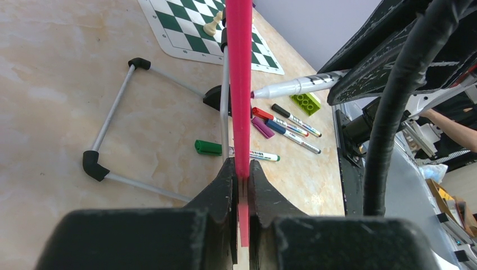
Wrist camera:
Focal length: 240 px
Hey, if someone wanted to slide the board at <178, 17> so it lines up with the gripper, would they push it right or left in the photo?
right

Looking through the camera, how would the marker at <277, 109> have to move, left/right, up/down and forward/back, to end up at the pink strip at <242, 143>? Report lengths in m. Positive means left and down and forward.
(+0.064, +0.050, -0.350)

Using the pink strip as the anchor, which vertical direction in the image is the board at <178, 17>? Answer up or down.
up

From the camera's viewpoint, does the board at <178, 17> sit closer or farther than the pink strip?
farther

